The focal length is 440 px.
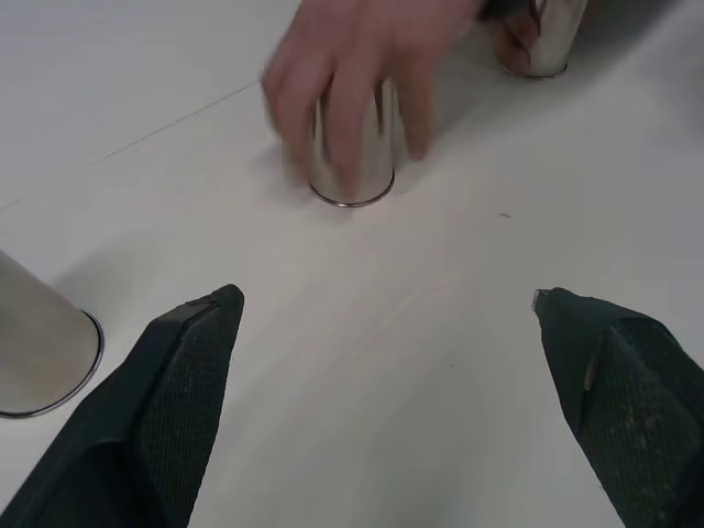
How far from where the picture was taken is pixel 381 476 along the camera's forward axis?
18.4 centimetres

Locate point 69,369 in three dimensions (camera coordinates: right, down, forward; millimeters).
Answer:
(-139, 51, 212)

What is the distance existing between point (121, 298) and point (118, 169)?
0.352 feet

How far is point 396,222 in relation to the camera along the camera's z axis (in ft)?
0.888

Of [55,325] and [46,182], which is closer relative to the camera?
[55,325]

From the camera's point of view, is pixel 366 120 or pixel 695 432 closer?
pixel 695 432

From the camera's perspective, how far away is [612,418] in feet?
0.234

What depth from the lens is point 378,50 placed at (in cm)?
21.8

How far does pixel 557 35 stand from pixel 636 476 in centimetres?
36.2

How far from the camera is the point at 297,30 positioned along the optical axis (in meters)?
0.230

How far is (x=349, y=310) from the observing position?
0.235 metres

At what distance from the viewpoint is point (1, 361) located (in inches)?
7.20

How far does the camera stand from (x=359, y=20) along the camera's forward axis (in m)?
0.215

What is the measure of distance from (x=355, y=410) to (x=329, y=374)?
0.073 ft

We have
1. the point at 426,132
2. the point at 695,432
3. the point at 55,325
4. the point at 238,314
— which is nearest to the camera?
the point at 695,432

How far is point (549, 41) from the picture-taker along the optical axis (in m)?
0.337

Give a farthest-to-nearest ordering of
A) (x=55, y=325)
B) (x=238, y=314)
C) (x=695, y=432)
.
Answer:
(x=55, y=325) > (x=238, y=314) > (x=695, y=432)

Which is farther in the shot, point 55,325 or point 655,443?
point 55,325

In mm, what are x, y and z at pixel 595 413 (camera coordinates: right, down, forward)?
(43, 26, 75)

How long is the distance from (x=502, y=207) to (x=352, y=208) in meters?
0.095

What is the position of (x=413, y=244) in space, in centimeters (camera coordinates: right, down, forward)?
(3.6, -1.3, 26.1)

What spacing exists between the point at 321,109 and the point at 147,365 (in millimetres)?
194

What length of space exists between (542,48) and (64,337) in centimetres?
38.2
